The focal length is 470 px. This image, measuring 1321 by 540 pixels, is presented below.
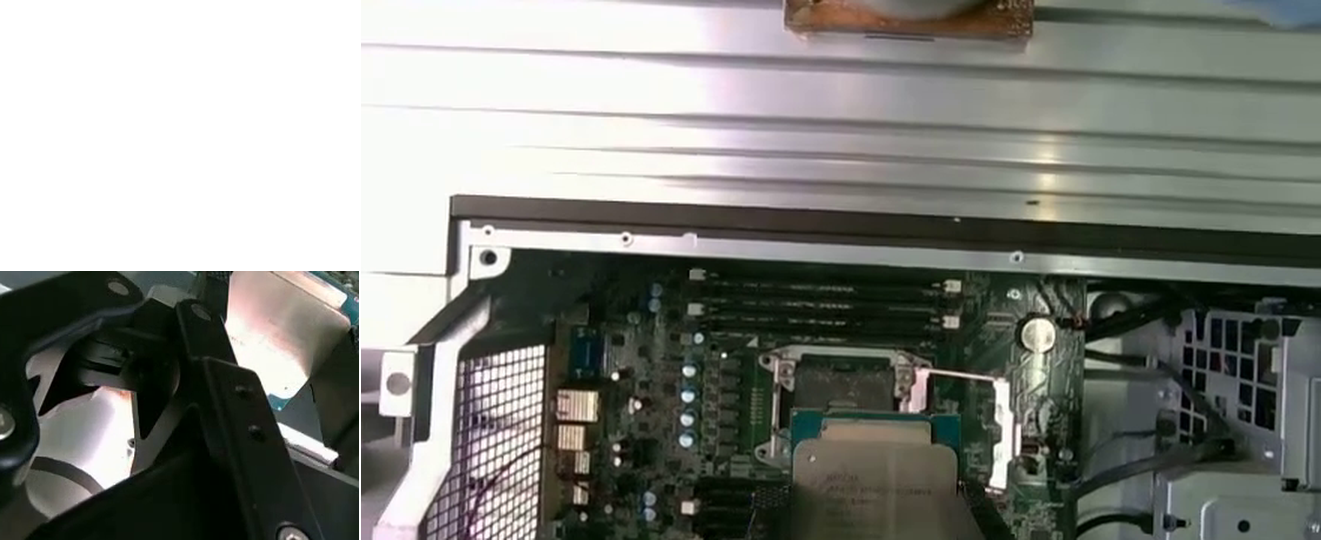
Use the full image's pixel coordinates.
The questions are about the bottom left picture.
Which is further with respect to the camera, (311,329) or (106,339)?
(311,329)

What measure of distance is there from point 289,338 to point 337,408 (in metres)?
0.03

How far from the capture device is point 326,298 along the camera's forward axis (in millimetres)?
137

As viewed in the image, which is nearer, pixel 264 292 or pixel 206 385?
pixel 206 385

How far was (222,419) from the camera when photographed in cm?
7.8

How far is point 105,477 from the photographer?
431 mm

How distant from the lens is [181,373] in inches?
3.77

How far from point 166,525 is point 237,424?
20mm

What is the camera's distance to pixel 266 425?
0.08m

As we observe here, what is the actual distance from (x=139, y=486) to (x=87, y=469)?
34.8cm

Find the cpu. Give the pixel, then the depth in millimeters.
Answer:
(277, 323), 143 millimeters

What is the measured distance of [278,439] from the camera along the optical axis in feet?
0.26

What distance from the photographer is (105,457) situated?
44.0 centimetres

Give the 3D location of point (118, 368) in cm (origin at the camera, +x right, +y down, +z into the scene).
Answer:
(-1.3, -0.8, 10.6)

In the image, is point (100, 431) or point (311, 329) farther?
point (100, 431)

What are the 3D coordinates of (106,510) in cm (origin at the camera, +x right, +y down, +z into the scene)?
(-1.0, 1.4, 6.7)

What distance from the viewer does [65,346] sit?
0.09 meters
